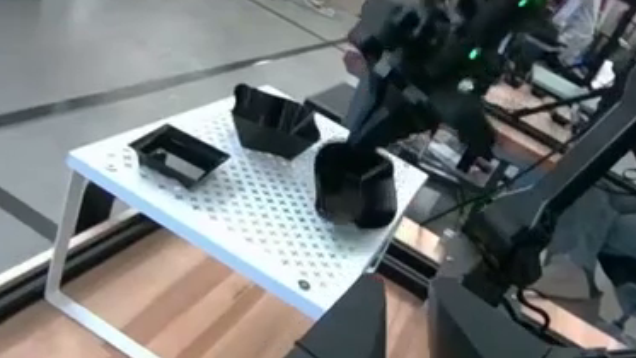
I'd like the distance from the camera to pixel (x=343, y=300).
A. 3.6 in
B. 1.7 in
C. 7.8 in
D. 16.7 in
A. 3.6 in
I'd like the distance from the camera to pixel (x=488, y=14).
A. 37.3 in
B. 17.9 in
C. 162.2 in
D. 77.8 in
B. 17.9 in
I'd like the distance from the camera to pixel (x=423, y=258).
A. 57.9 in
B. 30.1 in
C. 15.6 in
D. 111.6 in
B. 30.1 in
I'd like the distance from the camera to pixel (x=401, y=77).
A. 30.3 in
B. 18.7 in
B. 18.7 in
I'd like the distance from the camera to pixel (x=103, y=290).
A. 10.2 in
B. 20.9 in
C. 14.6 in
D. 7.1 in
B. 20.9 in
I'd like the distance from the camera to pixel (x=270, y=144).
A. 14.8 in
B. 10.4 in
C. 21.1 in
C. 21.1 in
